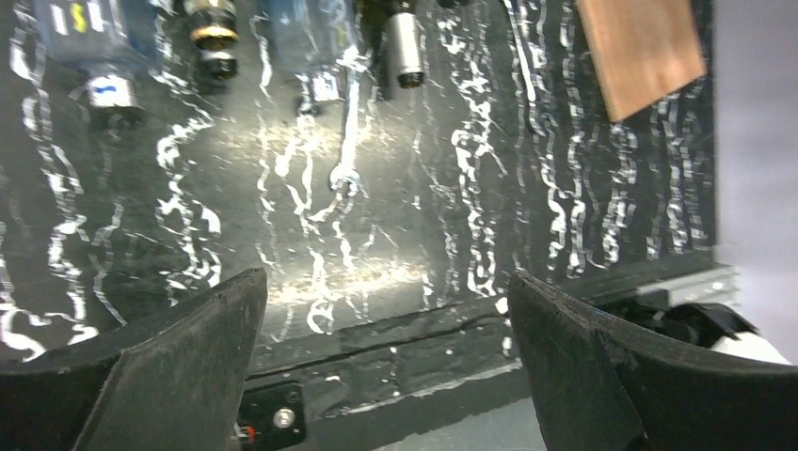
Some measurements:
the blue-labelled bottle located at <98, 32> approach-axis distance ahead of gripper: 21.4 centimetres.
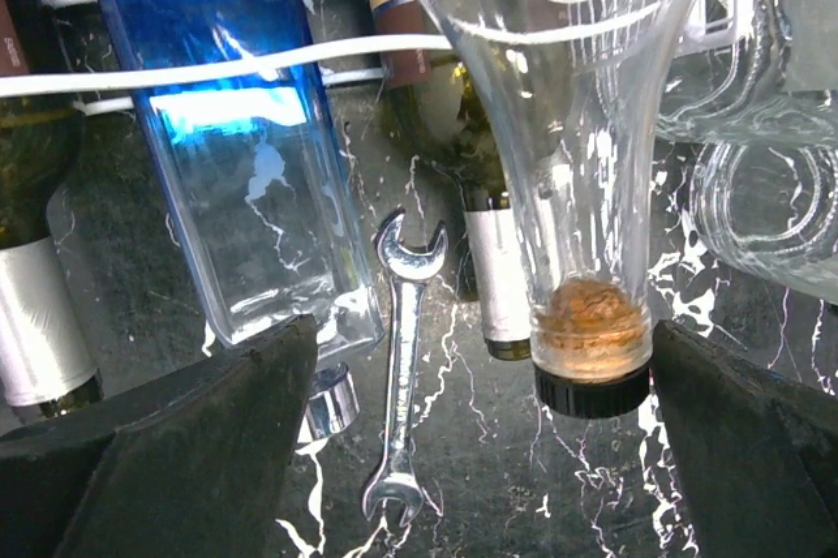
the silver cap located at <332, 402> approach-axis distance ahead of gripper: 2.3 centimetres.
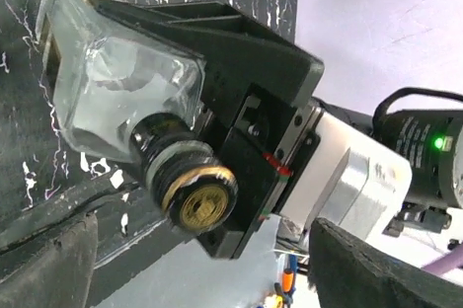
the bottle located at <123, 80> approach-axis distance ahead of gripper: 8.3 centimetres.
